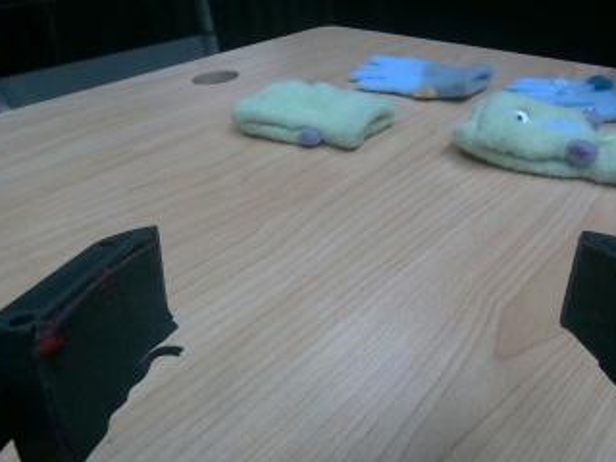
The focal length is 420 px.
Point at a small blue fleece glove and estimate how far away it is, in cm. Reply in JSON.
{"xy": [414, 77], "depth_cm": 37.6}
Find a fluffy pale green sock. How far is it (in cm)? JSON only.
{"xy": [541, 139], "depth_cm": 24.5}
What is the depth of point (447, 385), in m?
0.142
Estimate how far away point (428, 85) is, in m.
0.354
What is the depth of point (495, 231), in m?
0.208
